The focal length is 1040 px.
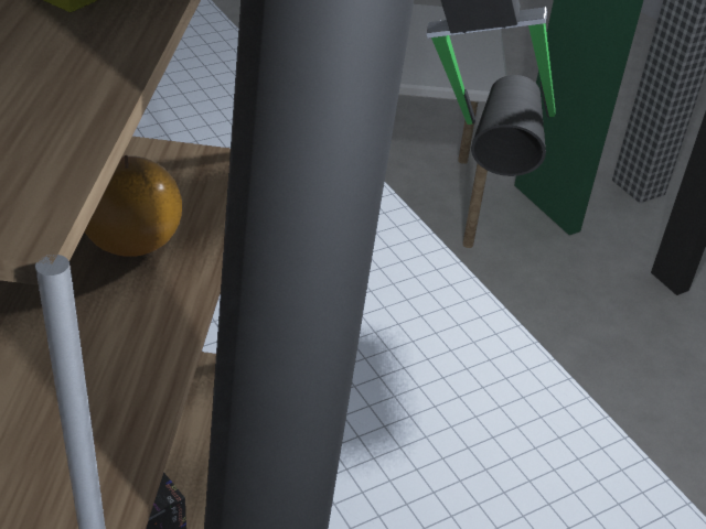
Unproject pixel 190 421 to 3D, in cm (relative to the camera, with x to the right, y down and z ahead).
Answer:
(-16.2, 15.7, 103.5)

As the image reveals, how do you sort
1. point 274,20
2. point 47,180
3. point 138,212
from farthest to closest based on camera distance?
1. point 138,212
2. point 47,180
3. point 274,20

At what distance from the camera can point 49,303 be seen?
1.328 feet

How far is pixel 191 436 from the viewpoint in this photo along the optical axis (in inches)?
40.16

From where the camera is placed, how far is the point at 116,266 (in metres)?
0.804

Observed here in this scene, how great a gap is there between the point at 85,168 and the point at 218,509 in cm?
21.5

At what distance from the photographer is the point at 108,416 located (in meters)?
0.689

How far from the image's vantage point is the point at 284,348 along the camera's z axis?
49.1 centimetres

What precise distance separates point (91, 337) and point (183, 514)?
220mm

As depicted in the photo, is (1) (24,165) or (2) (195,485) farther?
(2) (195,485)

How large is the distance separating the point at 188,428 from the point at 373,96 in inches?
26.14

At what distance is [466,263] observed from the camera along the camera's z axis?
260.9 centimetres

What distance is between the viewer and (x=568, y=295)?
2544 mm

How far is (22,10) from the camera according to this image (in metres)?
0.554

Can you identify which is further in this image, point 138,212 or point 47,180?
point 138,212

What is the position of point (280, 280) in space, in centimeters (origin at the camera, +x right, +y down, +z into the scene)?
(-3.3, 0.7, 47.0)

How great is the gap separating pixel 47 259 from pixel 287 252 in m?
0.107

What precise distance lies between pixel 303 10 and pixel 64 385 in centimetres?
18.3

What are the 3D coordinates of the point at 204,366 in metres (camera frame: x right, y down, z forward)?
(-0.156, 0.108, 1.094)

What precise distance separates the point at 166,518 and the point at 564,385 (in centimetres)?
47.0

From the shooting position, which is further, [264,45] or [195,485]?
[195,485]

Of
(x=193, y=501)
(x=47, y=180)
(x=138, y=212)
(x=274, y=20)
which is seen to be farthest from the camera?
(x=193, y=501)

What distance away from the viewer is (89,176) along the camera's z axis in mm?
445
